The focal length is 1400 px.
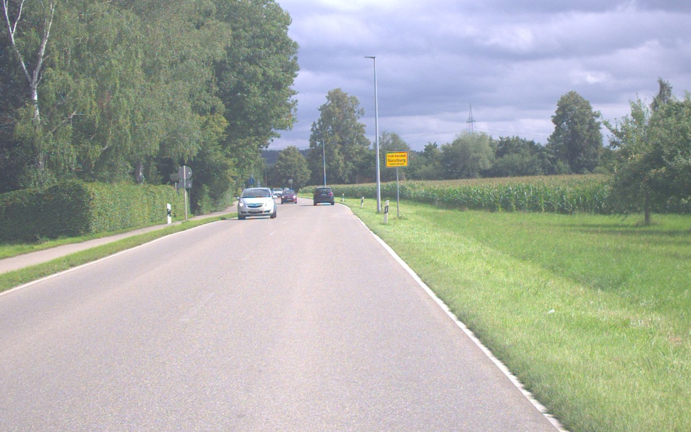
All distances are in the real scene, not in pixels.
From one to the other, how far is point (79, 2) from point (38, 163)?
9.65 metres

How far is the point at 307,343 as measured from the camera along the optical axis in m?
13.1

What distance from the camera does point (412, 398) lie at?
994 cm

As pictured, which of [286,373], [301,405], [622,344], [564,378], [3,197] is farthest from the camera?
[3,197]

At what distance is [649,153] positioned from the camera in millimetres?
52667

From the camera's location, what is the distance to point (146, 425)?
8.83 meters

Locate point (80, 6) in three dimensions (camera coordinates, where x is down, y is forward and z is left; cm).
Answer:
(-1061, 7124, 1355)

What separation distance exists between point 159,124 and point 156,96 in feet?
8.50

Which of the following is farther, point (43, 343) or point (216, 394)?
point (43, 343)

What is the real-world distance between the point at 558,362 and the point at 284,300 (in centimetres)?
728

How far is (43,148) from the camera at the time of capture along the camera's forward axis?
235ft

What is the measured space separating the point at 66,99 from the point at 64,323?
50600 mm

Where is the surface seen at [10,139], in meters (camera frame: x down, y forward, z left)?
(-3.48, 64.49, 15.50)

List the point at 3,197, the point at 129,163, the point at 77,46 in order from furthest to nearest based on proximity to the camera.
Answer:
the point at 129,163
the point at 77,46
the point at 3,197

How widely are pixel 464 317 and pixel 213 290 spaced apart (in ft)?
16.0

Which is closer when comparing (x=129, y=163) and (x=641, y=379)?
(x=641, y=379)

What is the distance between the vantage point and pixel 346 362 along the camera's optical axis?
11913mm

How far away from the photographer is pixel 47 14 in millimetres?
69830

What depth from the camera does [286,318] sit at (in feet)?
51.0

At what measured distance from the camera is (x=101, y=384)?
10.5 metres

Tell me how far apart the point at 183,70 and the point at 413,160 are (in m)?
21.0

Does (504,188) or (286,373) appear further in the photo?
(504,188)

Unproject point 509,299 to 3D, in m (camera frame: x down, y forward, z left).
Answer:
(1.03, 17.36, -2.04)
